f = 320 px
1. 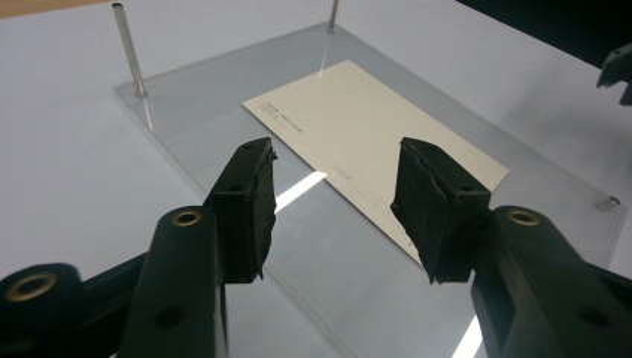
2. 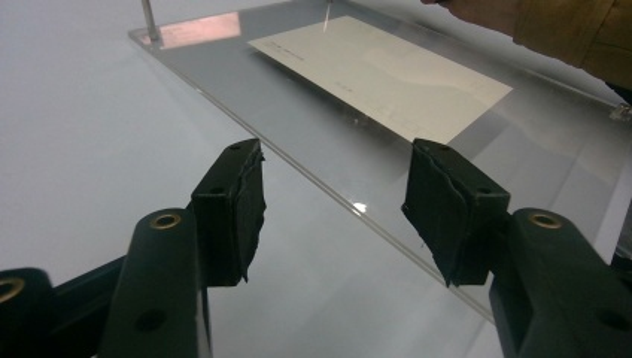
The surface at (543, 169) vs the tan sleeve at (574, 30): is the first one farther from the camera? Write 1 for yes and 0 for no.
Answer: 0
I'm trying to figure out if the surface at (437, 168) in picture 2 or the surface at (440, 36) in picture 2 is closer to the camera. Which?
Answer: the surface at (437, 168) in picture 2
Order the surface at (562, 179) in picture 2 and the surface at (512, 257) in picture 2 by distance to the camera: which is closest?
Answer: the surface at (512, 257) in picture 2
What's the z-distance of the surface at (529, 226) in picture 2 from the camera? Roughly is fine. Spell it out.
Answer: three inches
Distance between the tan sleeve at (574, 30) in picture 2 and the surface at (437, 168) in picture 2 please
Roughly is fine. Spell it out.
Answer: twelve inches
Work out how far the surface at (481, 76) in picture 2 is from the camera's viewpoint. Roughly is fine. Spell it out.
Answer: thirteen inches
